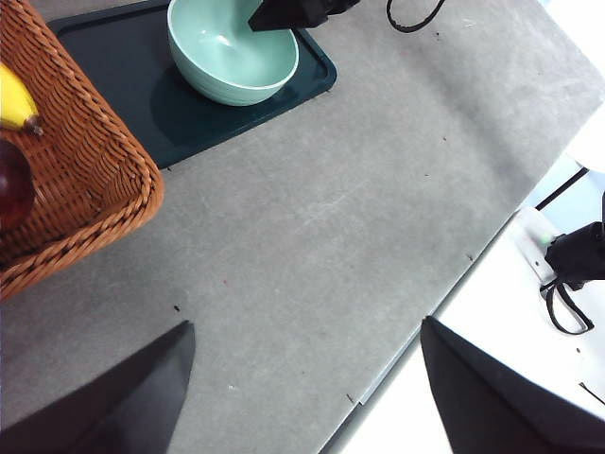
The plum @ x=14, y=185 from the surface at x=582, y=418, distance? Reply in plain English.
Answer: Approximately 0.305 m.
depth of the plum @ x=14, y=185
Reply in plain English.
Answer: 0.266 m from the camera.
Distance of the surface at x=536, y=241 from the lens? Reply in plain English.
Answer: I'd estimate 0.543 m.
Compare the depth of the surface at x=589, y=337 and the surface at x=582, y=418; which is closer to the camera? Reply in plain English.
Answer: That would be the surface at x=582, y=418.
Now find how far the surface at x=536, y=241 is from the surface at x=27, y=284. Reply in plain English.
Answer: About 0.536 m.
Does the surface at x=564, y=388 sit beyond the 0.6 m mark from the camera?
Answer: no
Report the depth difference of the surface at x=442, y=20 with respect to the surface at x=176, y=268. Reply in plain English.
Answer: 0.321 m.
